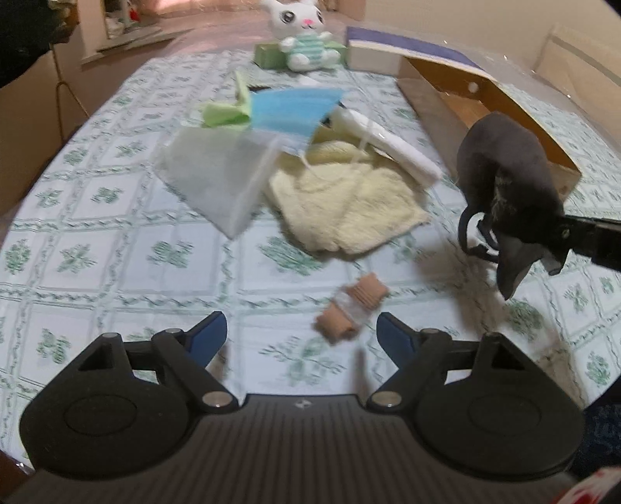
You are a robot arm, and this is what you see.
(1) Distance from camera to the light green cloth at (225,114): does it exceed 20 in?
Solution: no
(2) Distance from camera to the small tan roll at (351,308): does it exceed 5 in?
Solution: yes
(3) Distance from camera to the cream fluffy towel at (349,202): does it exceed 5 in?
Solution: yes
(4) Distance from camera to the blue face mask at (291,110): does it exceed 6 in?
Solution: yes
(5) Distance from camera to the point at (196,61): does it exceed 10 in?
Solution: yes
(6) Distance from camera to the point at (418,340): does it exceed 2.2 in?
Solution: yes
